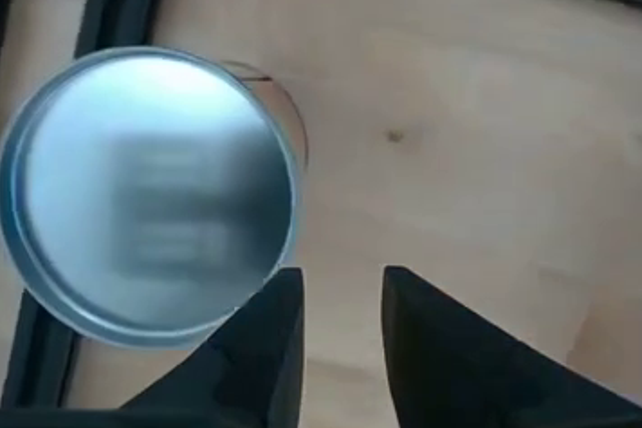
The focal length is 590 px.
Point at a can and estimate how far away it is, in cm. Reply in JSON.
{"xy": [155, 154], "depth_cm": 12.7}
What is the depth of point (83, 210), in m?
0.13
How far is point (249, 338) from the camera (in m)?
0.07
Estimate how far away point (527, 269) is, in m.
0.23
